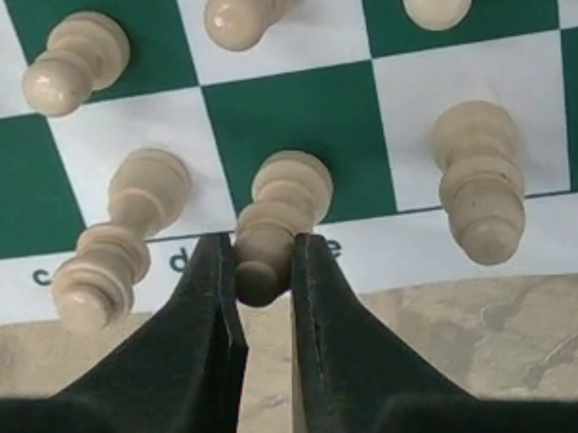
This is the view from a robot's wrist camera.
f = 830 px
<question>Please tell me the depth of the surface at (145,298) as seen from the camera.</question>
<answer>208 mm</answer>
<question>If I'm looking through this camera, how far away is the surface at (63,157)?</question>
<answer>189 mm</answer>
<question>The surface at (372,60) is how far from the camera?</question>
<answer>168 mm</answer>
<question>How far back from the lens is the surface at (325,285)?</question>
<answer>116 mm</answer>
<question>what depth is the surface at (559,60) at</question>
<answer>163 mm</answer>
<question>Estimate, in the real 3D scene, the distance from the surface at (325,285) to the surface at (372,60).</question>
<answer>67 mm</answer>
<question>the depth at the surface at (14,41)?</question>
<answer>175 mm</answer>
